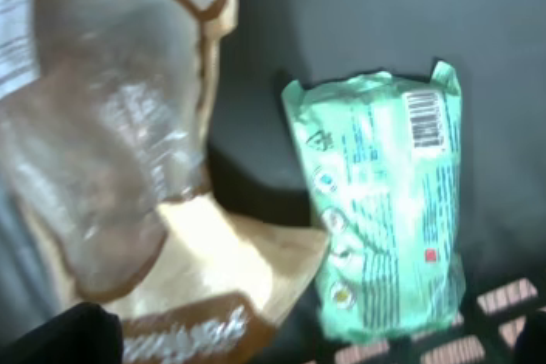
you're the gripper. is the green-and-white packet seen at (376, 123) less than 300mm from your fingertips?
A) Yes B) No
A)

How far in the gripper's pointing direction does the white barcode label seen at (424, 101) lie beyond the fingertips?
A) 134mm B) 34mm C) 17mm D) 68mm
A)

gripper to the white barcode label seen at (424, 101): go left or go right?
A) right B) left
A)

